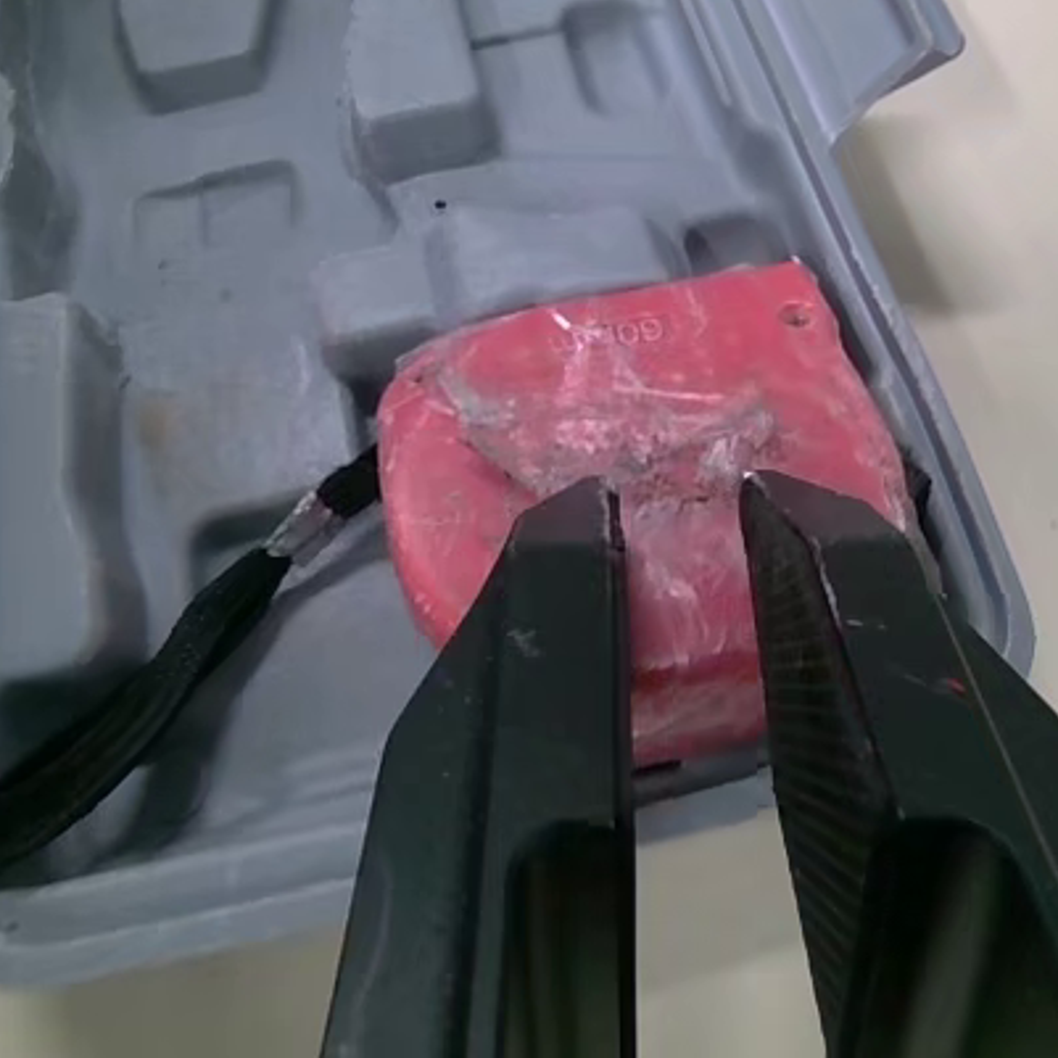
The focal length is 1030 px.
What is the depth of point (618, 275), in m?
0.14
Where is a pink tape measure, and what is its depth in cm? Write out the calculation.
Pixel: (639, 412)
Opposite edges: (598, 297), (705, 754)
Size in the image = sqrt((705 - 598)**2 + (754 - 297)**2) = 469 px
Real size ~ 5.4 cm
Distance = focal length * real size / size in the image = 1030 * 5.4 / 469 = 11.9 cm
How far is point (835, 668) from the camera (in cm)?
6.7
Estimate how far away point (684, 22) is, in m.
0.16
